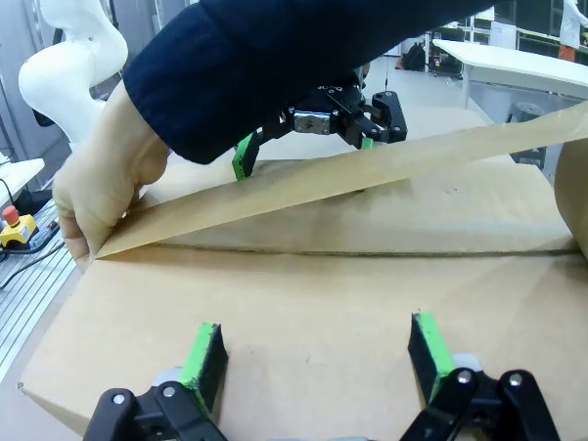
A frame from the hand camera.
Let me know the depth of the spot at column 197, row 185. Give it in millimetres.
Around 285 millimetres.
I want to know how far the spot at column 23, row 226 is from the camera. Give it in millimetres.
661 millimetres, roughly.
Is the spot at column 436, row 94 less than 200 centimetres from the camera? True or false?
False.
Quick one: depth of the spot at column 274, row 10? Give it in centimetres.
I'd estimate 14.9 centimetres.
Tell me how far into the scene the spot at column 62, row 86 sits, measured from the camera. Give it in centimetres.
Somewhere near 46.2 centimetres.
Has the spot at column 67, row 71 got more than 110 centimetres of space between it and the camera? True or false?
False.
